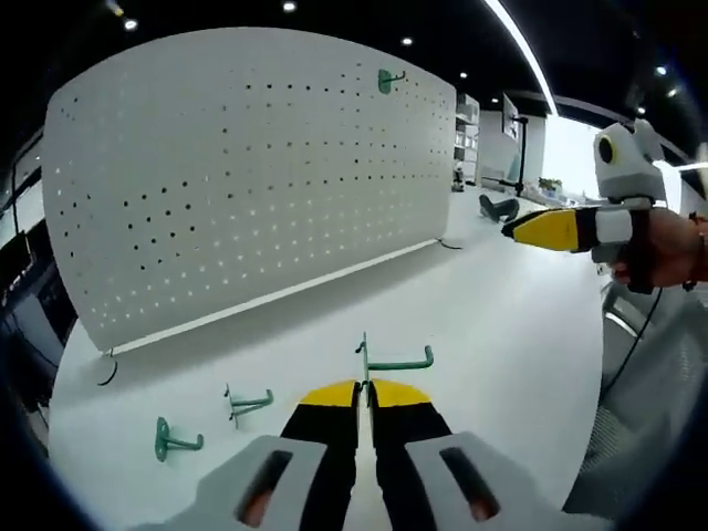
depth from camera for pixel (272, 366)
Options: 21.4cm | 12.1cm
21.4cm
Pixel (447, 101) is how far from pixel (539, 347)?
Options: 75.4cm | 47.9cm | 118.6cm
47.9cm
Tell me how far into the scene pixel (447, 101) sits, measured from the camera.
Options: 111.9cm | 64.3cm | 36.9cm
36.9cm
Estimate the camera's range to pixel (250, 362).
Options: 99.1cm | 46.3cm | 10.1cm | 21.6cm
21.6cm
How far does pixel (539, 347) lie from the point of view of this shot?
Options: 14.9cm | 22.3cm | 9.9cm
22.3cm
